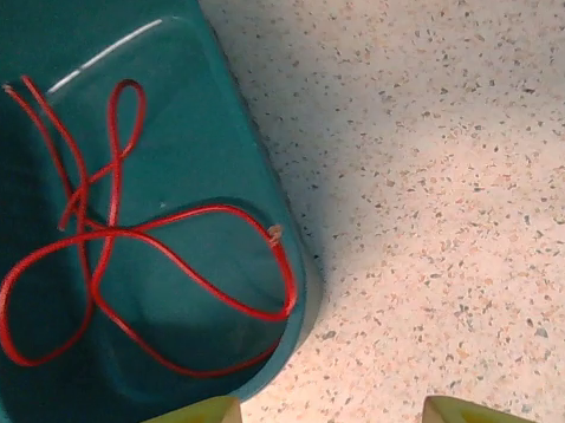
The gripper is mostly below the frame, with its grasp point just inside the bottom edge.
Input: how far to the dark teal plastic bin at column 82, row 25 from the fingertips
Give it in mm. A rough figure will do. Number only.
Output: 282
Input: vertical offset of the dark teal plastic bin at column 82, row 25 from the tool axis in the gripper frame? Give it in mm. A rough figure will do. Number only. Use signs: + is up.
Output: 71
